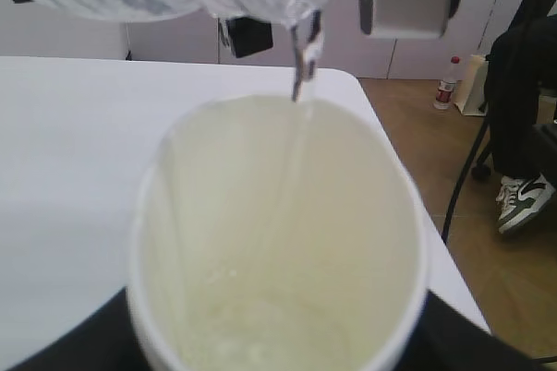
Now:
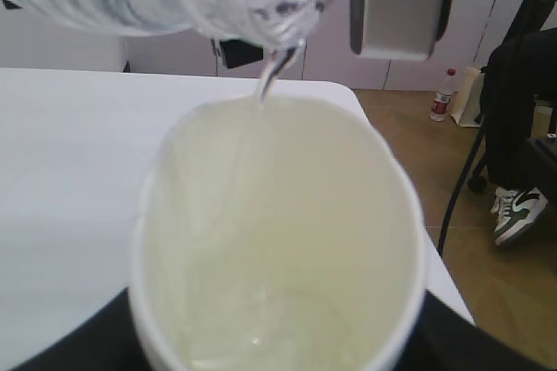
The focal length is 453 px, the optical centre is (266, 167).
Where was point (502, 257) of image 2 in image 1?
[506, 245]
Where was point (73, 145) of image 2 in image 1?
[75, 135]
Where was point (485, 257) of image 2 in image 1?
[489, 246]
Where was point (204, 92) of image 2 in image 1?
[207, 81]
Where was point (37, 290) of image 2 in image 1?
[41, 280]
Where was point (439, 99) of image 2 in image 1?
[443, 87]
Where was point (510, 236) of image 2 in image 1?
[514, 225]
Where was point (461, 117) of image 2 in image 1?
[465, 106]
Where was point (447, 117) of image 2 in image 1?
[451, 106]
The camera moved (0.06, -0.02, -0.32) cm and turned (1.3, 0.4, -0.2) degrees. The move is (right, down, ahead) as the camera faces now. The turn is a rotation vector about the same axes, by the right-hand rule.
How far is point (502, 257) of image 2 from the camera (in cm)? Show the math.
Match in image 1: (506, 245)
Lens distortion: small
With the camera's turn undone = (506, 245) rotated by (-1.3, -0.4, 0.2) degrees = (503, 256)
Shift in x = 503 - 502 = 1 px, too small to triangulate
Depth by eye ≈ 138.1 cm
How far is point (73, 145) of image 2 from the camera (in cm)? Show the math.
Match in image 1: (75, 135)
Lens distortion: small
With the camera's turn undone = (75, 135) rotated by (-1.3, -0.4, 0.2) degrees = (72, 145)
Shift in x = 72 - 73 = -1 px, too small to triangulate
Depth by eye ≈ 37.6 cm
